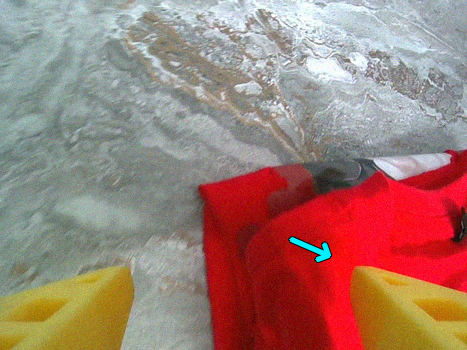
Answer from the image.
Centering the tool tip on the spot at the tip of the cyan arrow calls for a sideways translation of 3 cm right.
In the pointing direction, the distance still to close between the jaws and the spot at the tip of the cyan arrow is 2 cm.
